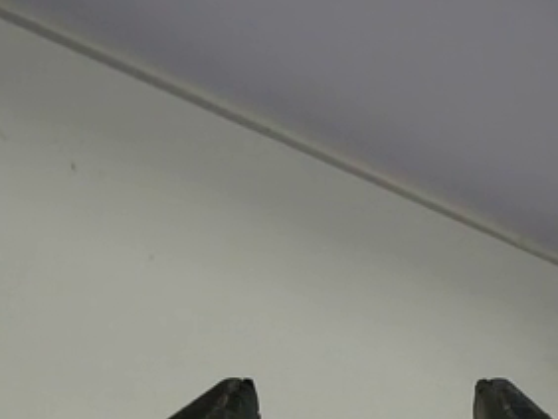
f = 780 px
**Question:** So how far away from us is the surface at (420, 329) in this picture? A rough figure will do.
**Answer:** 624mm

**Question:** Given 900mm, is the surface at (363, 372) nearer the camera than that? Answer yes or no.
**Answer:** yes

**Question:** Which is further into the scene, the surface at (234, 392) or the surface at (115, 317)?
**Answer:** the surface at (115, 317)

**Question:** Estimate depth: the surface at (97, 147). A rough figure will do.
**Answer:** 624mm

**Question:** Tell me the distance from the viewpoint to the surface at (88, 74). A rough figure will do.
**Answer:** 689mm

**Question:** What's the depth of the surface at (535, 46) in this frame? A rough figure will do.
**Answer:** 685mm

**Question:** How long would a straight line from the surface at (88, 74) to the surface at (420, 329) be? A rough figure will do.
**Answer:** 348mm

